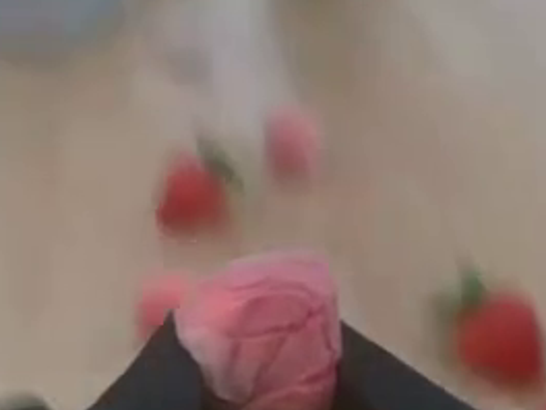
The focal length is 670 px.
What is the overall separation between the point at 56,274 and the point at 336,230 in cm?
13.5

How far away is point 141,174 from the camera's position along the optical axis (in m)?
0.360

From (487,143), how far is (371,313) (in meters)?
0.136

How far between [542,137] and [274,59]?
0.548ft

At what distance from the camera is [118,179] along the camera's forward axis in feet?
1.172

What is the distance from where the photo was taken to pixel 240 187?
1.151ft

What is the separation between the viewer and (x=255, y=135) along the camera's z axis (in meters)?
0.383

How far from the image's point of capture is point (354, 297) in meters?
0.298

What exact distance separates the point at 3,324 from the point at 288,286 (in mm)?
232

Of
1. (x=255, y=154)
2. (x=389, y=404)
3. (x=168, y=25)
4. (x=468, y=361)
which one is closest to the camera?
(x=389, y=404)

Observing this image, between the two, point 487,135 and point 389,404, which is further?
point 487,135

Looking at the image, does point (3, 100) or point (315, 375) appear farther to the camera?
point (3, 100)

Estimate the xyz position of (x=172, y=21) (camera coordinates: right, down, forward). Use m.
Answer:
(-0.073, -0.130, 0.482)

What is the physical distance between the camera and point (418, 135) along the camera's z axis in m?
0.381

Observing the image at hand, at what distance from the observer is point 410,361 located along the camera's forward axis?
27.4 cm

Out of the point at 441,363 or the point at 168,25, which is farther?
the point at 168,25

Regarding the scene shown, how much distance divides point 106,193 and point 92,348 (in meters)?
0.100

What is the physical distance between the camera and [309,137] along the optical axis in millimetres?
350

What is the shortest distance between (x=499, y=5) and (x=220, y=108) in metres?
0.219

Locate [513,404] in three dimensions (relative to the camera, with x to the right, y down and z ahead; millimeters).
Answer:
(90, 76, 259)

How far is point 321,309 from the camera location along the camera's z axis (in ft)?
0.298

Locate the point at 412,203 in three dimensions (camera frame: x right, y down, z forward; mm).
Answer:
(68, 0, 342)

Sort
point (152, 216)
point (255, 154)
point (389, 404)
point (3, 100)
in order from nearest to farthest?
point (389, 404), point (152, 216), point (255, 154), point (3, 100)
